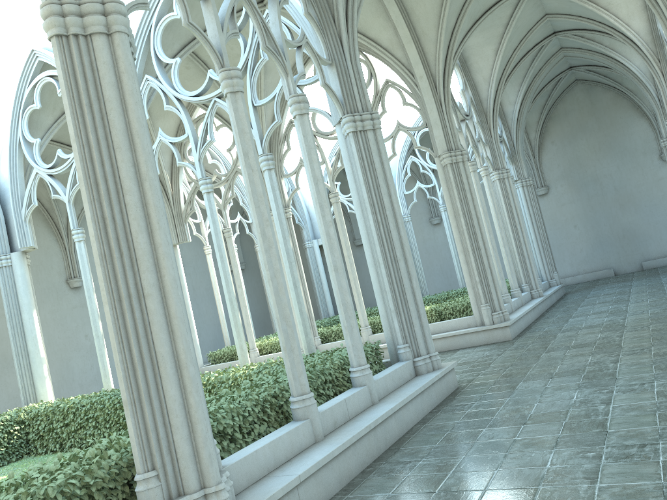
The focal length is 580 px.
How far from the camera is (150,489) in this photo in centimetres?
372

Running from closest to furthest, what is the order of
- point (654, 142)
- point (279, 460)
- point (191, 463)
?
point (191, 463), point (279, 460), point (654, 142)

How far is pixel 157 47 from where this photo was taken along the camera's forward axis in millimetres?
10008

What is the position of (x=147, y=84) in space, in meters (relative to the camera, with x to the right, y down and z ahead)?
(-3.27, -2.91, 10.17)

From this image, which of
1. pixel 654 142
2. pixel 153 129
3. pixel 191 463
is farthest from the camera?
pixel 654 142

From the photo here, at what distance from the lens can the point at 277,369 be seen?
7.85 m

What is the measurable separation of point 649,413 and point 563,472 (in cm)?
144

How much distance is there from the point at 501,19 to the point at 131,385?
13926 millimetres

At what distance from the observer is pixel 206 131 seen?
9613mm

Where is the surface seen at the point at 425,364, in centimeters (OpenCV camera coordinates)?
(125, 155, 782)

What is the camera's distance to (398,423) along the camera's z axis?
6.28 meters

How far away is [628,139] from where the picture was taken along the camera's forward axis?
22.0 m

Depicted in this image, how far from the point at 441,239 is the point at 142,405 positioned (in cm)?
2266

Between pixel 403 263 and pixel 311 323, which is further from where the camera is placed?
pixel 311 323

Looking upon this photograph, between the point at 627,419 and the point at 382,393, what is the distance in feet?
8.67

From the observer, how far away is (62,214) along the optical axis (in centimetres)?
1806

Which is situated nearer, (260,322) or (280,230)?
(280,230)

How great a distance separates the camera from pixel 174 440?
384cm

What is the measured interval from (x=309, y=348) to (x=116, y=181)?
535 cm

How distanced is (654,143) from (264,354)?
16.6 m

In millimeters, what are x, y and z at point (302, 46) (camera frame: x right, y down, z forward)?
(-399, -2623, 7443)

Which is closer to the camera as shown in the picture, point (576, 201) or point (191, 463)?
point (191, 463)

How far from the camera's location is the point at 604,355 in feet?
26.3
